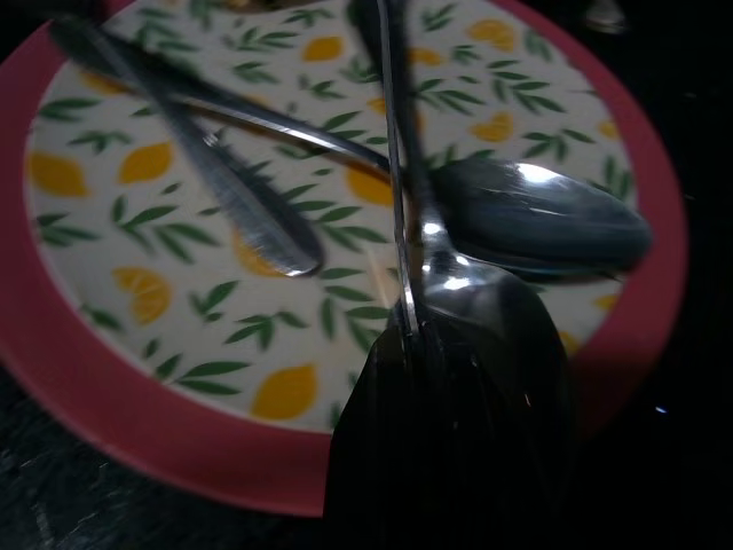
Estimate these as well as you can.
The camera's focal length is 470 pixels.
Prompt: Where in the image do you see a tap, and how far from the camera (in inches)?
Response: I don't see a tap.

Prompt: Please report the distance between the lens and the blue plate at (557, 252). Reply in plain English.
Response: I can't spot any blue plate.

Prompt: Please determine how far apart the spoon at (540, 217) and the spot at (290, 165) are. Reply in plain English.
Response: About 2.9 inches apart.

